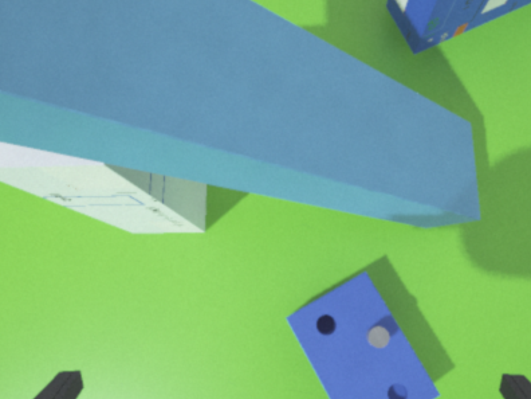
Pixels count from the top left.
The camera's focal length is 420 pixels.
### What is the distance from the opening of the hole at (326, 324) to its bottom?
20 mm.

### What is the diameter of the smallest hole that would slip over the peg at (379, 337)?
10 mm.

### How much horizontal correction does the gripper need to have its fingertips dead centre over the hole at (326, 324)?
15 mm.

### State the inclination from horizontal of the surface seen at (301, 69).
44 deg.

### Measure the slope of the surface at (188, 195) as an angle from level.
90 deg.

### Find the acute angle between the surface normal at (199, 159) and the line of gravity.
90 deg.

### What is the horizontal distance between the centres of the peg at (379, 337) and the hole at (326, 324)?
25 mm.

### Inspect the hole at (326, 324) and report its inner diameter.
10 mm.

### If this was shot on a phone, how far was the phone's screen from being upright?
75 deg.

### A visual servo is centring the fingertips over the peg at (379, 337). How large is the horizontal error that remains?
38 mm.

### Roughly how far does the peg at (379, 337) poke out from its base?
10 mm.

